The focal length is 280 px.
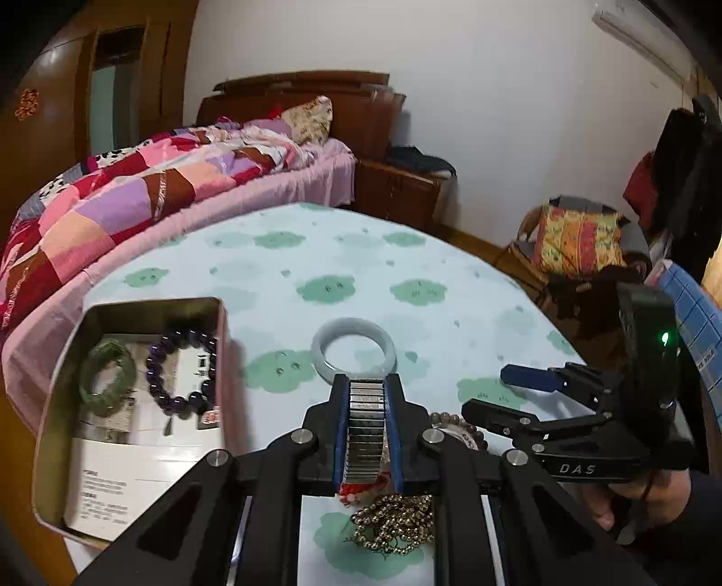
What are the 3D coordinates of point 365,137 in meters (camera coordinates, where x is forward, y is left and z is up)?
(1.483, -0.007, 1.077)

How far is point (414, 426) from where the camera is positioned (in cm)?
8.6

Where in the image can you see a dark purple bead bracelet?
(183, 372)

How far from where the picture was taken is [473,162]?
1.519m

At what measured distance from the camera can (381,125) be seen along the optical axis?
1.425 metres

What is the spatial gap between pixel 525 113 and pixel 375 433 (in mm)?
1935

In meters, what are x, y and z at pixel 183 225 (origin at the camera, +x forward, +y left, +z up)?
(0.713, 0.568, 0.271)

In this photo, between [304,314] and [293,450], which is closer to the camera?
[293,450]

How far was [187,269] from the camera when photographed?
28.9 centimetres

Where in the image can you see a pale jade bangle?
(354, 352)

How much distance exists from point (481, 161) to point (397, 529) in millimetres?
1897

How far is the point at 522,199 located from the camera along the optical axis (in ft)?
4.943

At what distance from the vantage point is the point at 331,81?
4.637 feet

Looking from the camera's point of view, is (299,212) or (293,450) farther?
(299,212)

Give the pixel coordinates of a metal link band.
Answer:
[366,432]

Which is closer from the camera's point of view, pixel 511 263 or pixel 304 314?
pixel 304 314

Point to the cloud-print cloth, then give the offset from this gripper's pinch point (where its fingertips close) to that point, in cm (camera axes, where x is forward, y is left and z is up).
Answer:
(405, 253), offset (24.8, -5.8, 11.5)

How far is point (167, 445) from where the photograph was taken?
142 mm

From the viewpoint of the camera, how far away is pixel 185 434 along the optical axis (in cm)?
15.4

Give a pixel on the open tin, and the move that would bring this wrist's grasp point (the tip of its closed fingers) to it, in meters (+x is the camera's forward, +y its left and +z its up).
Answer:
[136, 405], offset (0.025, 0.180, -0.040)

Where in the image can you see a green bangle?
[107, 377]

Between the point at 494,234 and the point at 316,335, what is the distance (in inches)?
72.83

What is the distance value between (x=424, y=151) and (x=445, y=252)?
5.197 ft
